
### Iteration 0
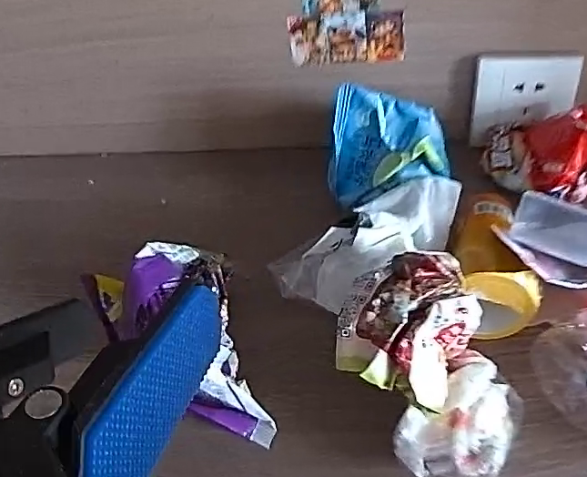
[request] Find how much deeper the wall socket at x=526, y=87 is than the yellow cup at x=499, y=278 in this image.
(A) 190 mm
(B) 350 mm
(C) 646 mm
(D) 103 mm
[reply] D
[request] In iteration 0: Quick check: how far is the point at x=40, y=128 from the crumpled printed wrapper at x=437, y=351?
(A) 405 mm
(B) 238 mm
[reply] A

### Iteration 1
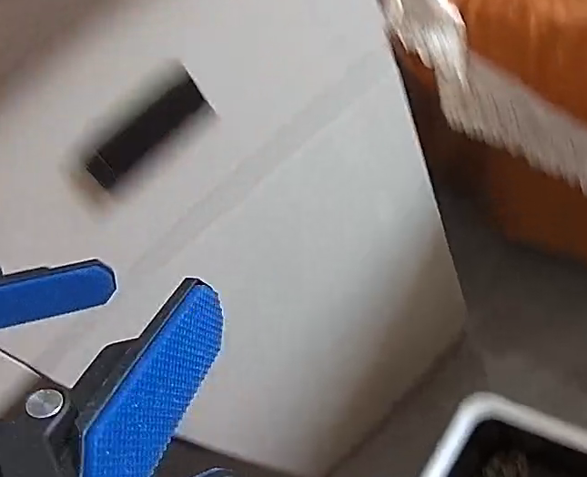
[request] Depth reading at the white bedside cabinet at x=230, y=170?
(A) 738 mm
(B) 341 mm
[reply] B
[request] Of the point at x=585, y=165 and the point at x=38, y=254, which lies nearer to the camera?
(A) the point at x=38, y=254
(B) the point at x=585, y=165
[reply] A
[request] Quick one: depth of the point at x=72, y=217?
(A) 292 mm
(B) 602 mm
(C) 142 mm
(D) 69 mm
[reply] A
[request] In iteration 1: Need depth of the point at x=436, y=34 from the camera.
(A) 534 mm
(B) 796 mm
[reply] A

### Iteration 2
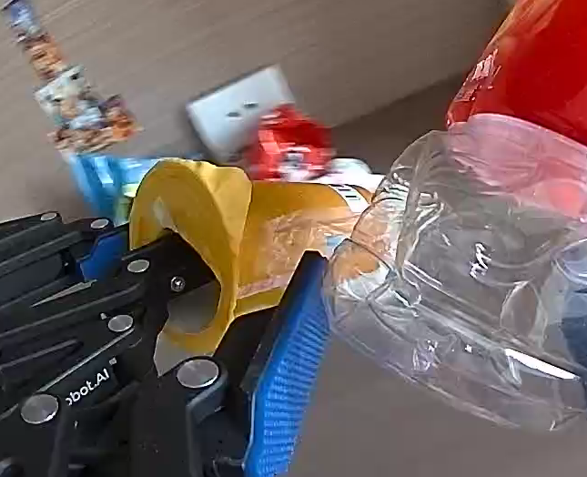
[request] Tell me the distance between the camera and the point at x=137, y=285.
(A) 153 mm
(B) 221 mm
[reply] A
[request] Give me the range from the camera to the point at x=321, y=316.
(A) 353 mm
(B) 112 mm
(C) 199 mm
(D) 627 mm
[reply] B
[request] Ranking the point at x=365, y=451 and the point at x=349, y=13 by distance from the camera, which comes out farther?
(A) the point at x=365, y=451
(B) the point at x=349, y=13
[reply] B
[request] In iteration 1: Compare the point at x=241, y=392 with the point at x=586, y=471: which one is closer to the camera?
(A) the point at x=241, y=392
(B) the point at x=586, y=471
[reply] A
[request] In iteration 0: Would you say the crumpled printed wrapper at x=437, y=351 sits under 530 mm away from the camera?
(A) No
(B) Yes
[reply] B

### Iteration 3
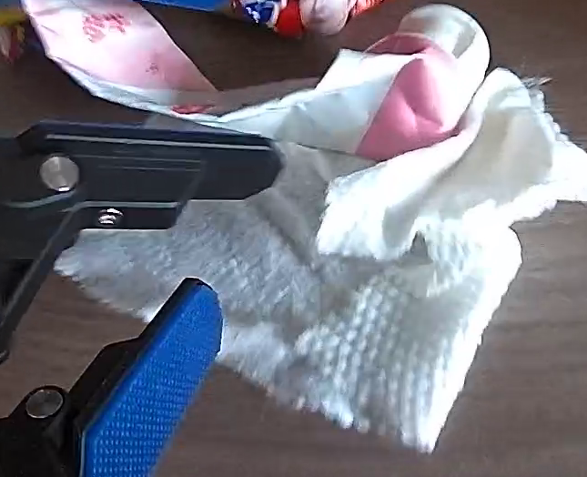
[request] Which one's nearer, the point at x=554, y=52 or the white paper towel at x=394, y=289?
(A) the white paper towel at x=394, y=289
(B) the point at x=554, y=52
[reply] A
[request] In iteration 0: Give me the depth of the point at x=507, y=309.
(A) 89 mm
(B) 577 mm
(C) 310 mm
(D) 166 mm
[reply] C
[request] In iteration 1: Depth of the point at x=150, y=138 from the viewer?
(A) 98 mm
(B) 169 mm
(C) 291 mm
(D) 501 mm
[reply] C
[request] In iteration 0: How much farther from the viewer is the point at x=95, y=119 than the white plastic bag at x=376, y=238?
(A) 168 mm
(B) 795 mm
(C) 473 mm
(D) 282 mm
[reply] A
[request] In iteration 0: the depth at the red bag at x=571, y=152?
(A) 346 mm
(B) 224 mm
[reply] A
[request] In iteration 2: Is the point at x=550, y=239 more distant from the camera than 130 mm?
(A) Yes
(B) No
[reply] B
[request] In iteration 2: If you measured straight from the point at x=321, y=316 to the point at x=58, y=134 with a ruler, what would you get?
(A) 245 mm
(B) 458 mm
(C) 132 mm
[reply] B
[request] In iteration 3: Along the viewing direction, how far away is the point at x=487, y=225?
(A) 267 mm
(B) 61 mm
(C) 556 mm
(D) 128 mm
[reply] D
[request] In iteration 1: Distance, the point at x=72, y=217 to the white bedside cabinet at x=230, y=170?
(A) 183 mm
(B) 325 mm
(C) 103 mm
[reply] C
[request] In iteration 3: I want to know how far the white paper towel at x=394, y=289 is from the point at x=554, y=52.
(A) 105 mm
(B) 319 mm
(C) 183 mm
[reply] A
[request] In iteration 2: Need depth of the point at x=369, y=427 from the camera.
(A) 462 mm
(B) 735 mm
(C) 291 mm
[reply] C
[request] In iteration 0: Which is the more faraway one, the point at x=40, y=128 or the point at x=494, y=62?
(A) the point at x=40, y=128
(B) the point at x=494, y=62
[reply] A
